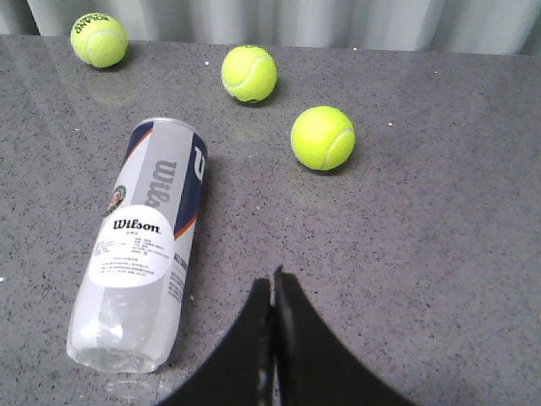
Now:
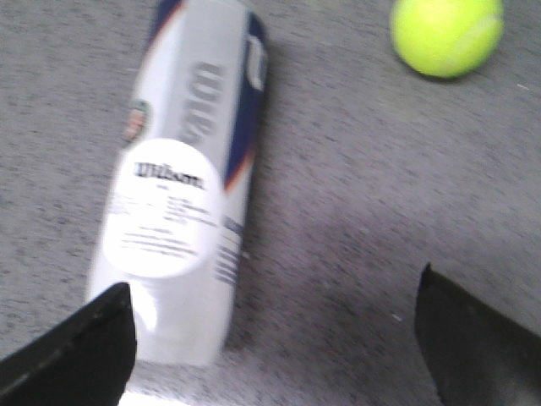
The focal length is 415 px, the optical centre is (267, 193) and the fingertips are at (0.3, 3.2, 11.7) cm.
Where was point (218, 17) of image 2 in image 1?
[174, 136]
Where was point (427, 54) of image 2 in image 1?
[313, 155]
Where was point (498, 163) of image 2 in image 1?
[368, 221]
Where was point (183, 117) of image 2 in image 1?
[148, 192]
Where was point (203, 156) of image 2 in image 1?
[161, 214]
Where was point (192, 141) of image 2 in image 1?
[154, 205]
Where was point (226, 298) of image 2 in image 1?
[175, 309]
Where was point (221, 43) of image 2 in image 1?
[175, 150]
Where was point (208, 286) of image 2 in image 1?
[162, 296]
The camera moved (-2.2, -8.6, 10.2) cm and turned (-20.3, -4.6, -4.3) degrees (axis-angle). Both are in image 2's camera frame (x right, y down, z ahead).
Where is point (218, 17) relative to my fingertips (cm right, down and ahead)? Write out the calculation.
Match in image 1: (174, 136)
Lens distortion: small
Without the rotation = (174, 136) rotated by (20.3, 4.6, 4.3) degrees = (210, -33)
Parallax in y = -33 - 17 = -50 px
Pixels from centre = -33 - 193 = -226 px
Depth = (focal length * move down - pixels from centre * move ahead) / parallax = (415 * (-8.6) - (-226) * 10.2) / (-50) = (-3569 - (-2305.2)) / (-50) = -1263.8 / (-50) = 25.3 cm
Right of the camera = (x - centre x) * depth / focal length = (218 - 267) * 25.3 / 415 = -3.0 cm
Down from the camera = (y - centre y) * depth / focal length = (17 - 193) * 25.3 / 415 = -10.7 cm
From the fingertips = (right, down, depth) - fingertips = (-3.0, -10.7, 25.3) - (0.3, 3.2, 11.7) = (-3.3, -13.9, 13.6) cm
Between the fingers? no
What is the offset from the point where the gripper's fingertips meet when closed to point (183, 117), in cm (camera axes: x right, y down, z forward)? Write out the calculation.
Match in image 1: (148, 192)
Lens distortion: small
Without the rotation = (148, 192) rotated by (20.3, 4.6, 4.3) degrees = (183, 32)
Parallax in y = 32 - 117 = -85 px
Pixels from centre = 32 - 193 = -161 px
Depth = (focal length * move down - pixels from centre * move ahead) / parallax = (415 * (-8.6) - (-161) * 10.2) / (-85) = (-3569 - (-1642.2)) / (-85) = -1926.8 / (-85) = 22.7 cm
Right of the camera = (x - centre x) * depth / focal length = (183 - 267) * 22.7 / 415 = -4.6 cm
Down from the camera = (y - centre y) * depth / focal length = (117 - 193) * 22.7 / 415 = -4.2 cm
From the fingertips = (right, down, depth) - fingertips = (-4.6, -4.2, 22.7) - (0.3, 3.2, 11.7) = (-4.9, -7.4, 11.0) cm
Between the fingers? no
